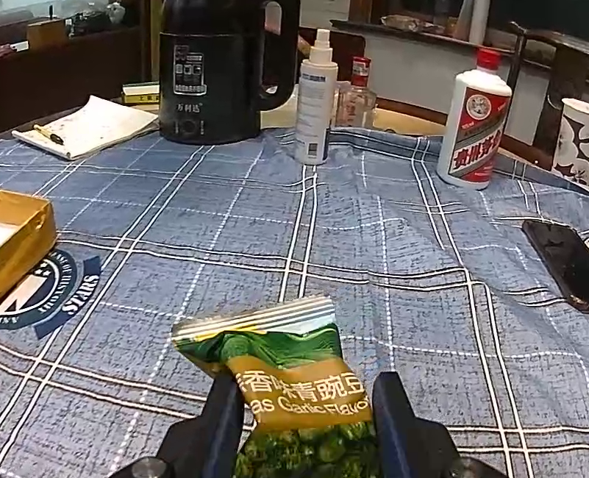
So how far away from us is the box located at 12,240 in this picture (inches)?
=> roughly 12.2 inches
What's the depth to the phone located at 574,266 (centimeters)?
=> roughly 39.8 centimeters
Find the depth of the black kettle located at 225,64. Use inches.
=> roughly 22.1 inches
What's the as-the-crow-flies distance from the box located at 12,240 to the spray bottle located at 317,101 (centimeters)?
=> roughly 37.1 centimeters
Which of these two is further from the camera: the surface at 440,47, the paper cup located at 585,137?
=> the surface at 440,47
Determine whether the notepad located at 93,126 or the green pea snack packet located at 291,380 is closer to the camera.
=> the green pea snack packet
